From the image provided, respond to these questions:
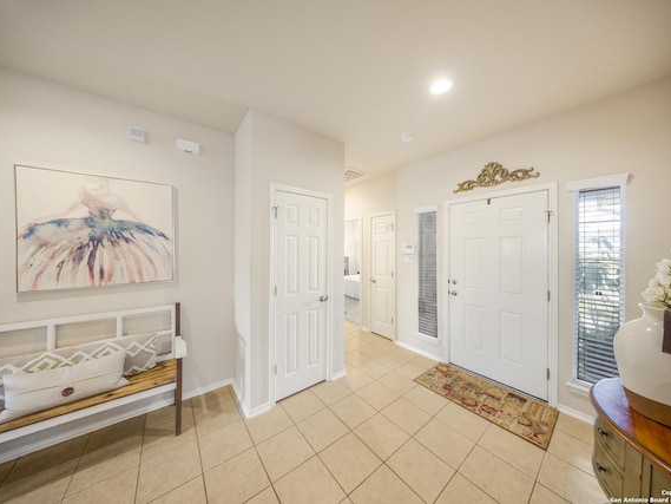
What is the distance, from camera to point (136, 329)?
6.71 ft

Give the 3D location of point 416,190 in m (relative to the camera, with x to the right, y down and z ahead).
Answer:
(1.16, -0.87, 3.32)

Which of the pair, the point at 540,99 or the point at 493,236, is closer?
the point at 540,99

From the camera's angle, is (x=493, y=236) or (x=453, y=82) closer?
(x=453, y=82)

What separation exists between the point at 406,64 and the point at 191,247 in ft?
7.88

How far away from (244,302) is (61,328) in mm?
1332

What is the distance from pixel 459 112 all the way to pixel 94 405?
3.67 metres

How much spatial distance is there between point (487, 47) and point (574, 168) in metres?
1.43

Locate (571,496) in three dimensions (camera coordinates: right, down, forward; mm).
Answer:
(1428, 1479, 1414)

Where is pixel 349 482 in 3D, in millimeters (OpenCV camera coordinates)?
(92, 1495, 1507)

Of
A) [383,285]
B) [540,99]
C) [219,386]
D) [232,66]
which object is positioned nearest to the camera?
[232,66]

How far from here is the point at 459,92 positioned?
1.89 m

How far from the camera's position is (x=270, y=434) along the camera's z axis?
188cm

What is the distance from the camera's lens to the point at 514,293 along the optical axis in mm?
2434

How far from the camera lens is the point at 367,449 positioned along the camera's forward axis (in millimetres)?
1751

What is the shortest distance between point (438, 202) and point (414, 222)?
429mm

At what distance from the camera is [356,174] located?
3759mm

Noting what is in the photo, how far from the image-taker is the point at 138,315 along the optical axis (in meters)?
2.05

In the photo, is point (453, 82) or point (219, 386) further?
point (219, 386)

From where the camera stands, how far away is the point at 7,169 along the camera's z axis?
163 centimetres

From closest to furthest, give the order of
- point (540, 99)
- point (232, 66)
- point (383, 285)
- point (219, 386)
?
point (232, 66), point (540, 99), point (219, 386), point (383, 285)

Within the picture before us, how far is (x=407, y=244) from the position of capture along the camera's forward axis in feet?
11.3

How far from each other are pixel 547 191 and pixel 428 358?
234cm
